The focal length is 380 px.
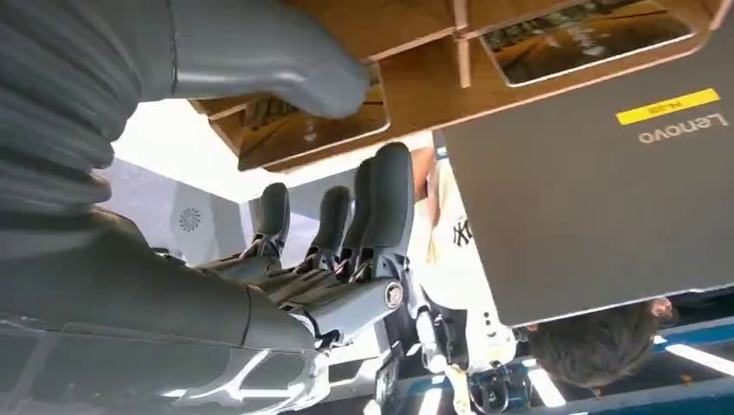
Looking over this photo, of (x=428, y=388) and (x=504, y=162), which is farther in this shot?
(x=428, y=388)

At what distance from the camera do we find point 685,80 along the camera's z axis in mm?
314

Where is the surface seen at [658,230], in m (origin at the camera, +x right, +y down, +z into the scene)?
(0.211, 0.015, 0.270)

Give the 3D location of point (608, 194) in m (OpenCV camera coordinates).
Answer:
(0.189, -0.013, 0.291)

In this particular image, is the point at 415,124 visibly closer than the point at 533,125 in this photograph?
Yes

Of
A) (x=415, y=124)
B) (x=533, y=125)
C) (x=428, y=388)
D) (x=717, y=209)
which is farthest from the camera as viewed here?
(x=428, y=388)

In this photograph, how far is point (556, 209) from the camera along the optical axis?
0.975ft

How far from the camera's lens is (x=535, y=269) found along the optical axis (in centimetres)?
28.1

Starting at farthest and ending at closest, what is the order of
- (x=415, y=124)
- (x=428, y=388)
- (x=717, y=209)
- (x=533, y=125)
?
(x=428, y=388), (x=533, y=125), (x=717, y=209), (x=415, y=124)

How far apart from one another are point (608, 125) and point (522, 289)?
0.163 meters

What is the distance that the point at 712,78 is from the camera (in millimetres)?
308

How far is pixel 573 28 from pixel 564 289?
20.1 cm

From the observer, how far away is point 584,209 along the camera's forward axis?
29.1 centimetres

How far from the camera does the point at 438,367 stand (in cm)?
192.0

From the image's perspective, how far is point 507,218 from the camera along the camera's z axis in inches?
12.02

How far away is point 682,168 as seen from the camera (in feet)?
0.932

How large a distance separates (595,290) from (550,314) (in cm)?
3.6

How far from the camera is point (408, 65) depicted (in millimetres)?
169

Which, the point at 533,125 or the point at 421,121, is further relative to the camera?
the point at 533,125

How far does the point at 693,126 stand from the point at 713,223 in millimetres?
84

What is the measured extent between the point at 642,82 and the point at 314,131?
0.336 meters

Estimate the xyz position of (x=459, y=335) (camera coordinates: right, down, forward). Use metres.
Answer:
(0.482, 0.662, 1.962)

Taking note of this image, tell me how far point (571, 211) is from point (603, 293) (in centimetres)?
6.6
